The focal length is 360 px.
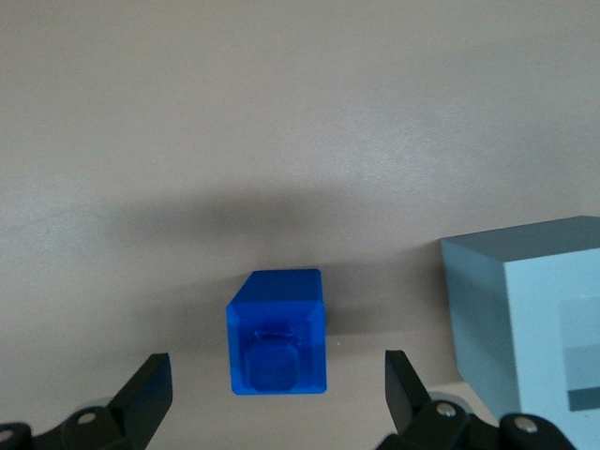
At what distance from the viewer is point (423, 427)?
0.291ft

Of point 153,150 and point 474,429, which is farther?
point 153,150

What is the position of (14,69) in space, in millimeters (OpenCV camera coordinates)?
(-185, -99, 229)

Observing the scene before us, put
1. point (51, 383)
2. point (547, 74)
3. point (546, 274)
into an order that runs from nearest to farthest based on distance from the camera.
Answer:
point (546, 274), point (547, 74), point (51, 383)

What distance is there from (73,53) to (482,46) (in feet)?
0.840

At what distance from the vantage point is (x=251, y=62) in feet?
0.737

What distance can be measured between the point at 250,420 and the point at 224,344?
55 millimetres

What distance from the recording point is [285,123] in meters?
0.227

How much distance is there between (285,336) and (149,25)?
0.206 m

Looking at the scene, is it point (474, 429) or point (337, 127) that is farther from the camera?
point (337, 127)

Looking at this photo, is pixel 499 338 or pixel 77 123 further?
pixel 77 123

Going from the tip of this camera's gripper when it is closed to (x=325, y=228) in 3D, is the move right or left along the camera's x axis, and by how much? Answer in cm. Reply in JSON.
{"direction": "right", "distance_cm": 2.3}

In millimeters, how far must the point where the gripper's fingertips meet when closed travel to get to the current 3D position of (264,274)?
73

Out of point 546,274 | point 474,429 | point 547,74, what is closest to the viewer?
point 474,429

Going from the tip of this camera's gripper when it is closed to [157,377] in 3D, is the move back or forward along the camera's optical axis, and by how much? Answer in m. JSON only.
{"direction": "back", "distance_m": 0.027}

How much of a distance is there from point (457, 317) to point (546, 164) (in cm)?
11.1

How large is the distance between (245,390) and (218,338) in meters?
0.079

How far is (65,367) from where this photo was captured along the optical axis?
24.2 centimetres

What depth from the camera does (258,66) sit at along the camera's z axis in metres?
0.225

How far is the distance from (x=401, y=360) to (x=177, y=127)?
189 mm

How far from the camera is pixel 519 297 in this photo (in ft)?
0.501

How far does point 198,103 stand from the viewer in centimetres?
22.7

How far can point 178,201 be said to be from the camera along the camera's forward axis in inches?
9.14

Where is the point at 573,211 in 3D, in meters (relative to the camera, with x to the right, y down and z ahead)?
(0.170, -0.009, 0.226)

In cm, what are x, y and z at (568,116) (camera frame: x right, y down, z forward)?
(16.4, -6.8, 22.2)

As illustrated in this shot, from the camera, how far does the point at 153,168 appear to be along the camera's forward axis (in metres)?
0.231

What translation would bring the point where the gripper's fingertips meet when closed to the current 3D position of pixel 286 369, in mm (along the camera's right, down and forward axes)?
(2, 10, 3)
